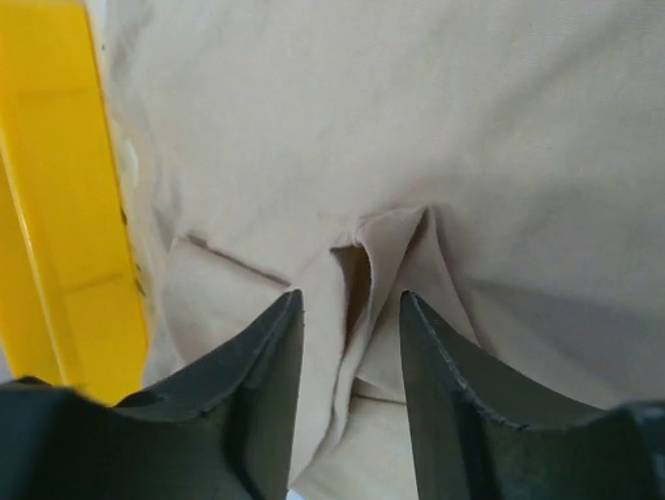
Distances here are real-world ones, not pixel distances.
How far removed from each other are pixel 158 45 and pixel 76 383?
0.23m

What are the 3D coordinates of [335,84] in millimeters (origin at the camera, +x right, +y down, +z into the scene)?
(1, -57, 176)

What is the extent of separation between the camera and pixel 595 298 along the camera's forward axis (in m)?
0.13

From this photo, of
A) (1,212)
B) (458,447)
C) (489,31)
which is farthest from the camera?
(1,212)

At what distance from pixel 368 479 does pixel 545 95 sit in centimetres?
18.3

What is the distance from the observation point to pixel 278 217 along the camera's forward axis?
0.22 metres

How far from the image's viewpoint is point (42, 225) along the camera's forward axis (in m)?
0.31

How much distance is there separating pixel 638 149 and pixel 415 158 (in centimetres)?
6.5

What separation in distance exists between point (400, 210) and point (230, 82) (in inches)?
4.22

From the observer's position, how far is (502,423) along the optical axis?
5.1 cm

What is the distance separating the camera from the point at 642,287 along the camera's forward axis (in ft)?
0.40

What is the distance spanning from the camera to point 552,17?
118 millimetres

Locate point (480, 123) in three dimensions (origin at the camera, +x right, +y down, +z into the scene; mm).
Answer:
(41, -35, 140)

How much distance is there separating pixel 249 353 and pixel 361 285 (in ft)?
0.22

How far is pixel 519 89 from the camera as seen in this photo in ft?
0.42

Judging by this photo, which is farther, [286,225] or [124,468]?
[286,225]

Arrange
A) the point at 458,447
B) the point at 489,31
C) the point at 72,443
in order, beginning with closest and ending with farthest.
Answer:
the point at 72,443 → the point at 458,447 → the point at 489,31

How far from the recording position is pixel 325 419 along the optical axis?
212 millimetres

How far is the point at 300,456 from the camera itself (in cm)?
25.0

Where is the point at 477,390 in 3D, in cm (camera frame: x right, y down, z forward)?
(2.2, 2.1, 7.7)

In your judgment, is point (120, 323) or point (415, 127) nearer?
point (415, 127)

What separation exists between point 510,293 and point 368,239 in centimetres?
4.6

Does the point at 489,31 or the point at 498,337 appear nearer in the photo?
the point at 489,31
